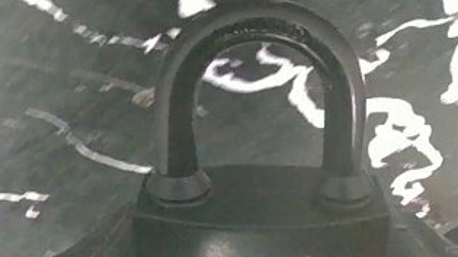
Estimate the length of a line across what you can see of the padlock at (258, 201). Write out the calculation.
Actual size ≈ 5.3 cm
Edge pixels: (137, 201), (387, 201)
Size in the image = 387 − 137 = 250 px
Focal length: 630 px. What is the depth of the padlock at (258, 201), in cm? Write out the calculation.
Distance from the camera = focal length × actual size ÷ size in the image = 630 × 5.3 ÷ 250 = 13.4 cm
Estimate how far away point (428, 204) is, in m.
0.264
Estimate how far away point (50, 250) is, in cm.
21.0
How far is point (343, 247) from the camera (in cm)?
12.8
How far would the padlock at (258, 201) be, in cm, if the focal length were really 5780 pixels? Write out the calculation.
Distance from the camera = focal length × actual size ÷ size in the image = 5780 × 5.3 ÷ 250 = 122.5 cm
